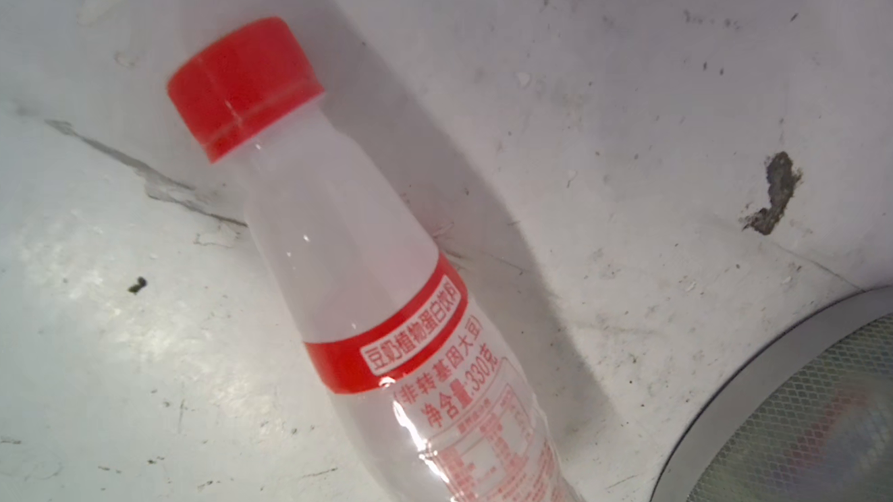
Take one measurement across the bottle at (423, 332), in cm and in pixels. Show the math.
Real size: about 4.2 cm
Endpoints: (328, 388), (477, 302)
Apparent size = sqrt((477 - 328)^2 + (388 - 302)^2) = 172 px
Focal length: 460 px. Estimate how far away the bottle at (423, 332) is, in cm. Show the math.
Distance from the camera = focal length * real size / apparent size = 460 * 4.2 / 172 = 11.2 cm
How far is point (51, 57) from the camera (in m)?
0.102
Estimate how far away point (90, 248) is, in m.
0.120
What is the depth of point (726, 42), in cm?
14.5
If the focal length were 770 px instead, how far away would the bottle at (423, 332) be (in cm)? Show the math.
Distance from the camera = focal length * real size / apparent size = 770 * 4.2 / 172 = 18.8 cm
